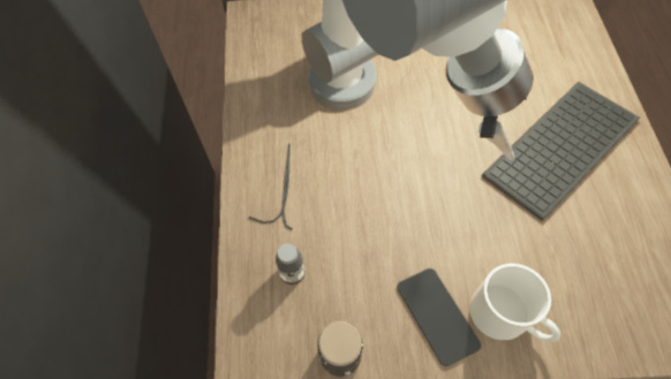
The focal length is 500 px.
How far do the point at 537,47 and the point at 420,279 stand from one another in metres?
0.591

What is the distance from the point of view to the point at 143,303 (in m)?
1.066

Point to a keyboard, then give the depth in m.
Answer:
[560,150], 0.962 m

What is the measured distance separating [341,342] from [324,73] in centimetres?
50.5

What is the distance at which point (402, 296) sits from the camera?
2.758ft

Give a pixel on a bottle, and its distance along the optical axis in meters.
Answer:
[289,264], 0.790 meters

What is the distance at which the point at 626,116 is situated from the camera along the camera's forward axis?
0.995 meters

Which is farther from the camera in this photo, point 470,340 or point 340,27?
point 340,27

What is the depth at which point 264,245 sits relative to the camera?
2.931ft

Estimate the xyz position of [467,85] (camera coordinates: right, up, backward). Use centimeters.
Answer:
(13.4, 10.6, -52.7)

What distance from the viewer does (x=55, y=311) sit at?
2.334ft

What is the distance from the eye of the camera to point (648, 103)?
204.8 centimetres

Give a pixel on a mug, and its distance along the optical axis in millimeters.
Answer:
(512, 303), 838 millimeters

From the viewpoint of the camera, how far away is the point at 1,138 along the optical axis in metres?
0.615

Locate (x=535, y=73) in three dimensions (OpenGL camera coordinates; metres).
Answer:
(0.410, 0.240, -1.073)

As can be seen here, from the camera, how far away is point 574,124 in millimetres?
988

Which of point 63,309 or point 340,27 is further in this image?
point 340,27

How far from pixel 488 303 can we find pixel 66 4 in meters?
0.836

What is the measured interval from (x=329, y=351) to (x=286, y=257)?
15.8cm

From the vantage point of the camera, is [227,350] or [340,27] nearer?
[227,350]
